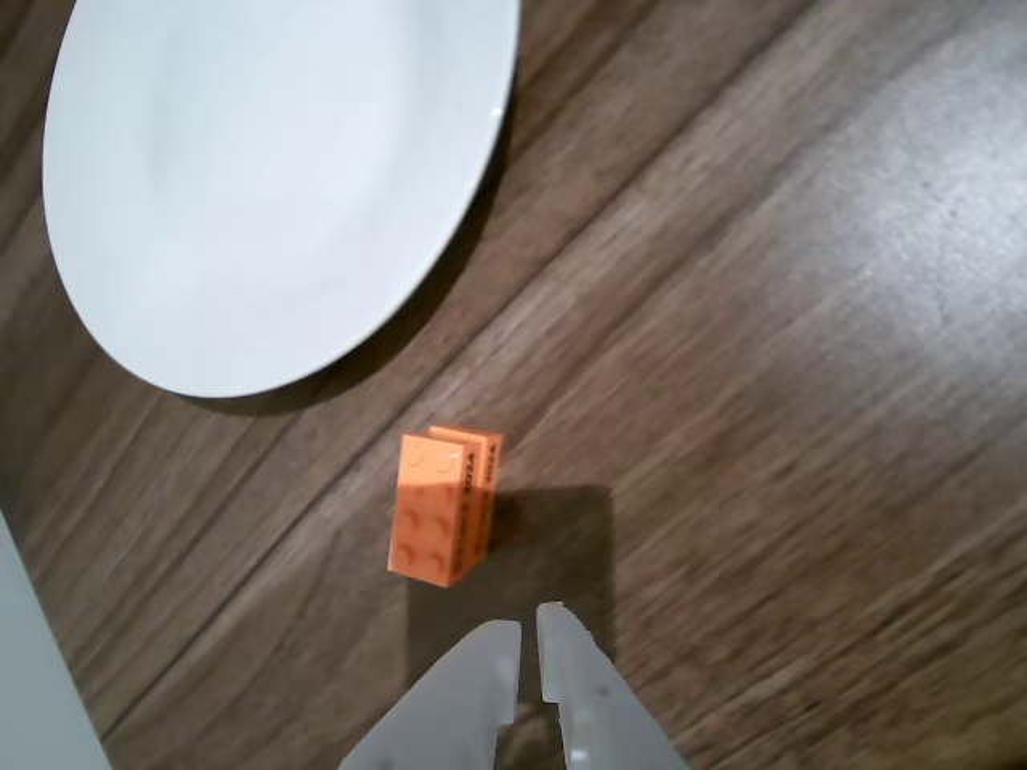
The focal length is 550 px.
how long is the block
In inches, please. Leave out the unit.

1.6

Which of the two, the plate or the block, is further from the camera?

plate

